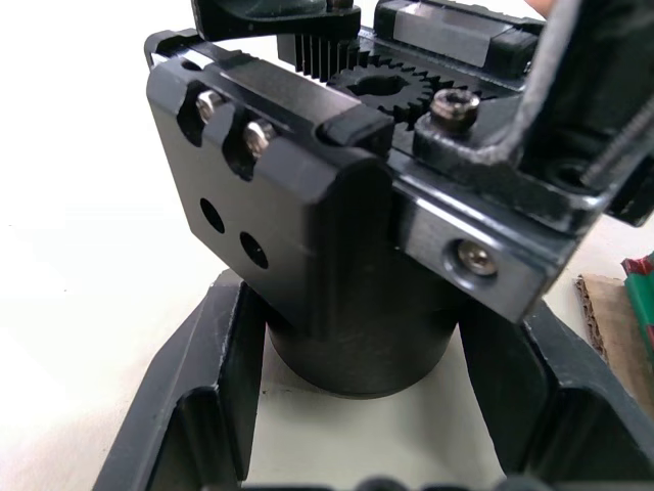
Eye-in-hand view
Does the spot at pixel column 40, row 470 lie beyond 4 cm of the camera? yes
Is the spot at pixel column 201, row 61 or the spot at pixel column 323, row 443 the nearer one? the spot at pixel column 201, row 61
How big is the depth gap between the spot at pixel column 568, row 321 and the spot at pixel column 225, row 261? 4.7 cm
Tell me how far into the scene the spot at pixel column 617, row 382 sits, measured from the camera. 5.8 cm
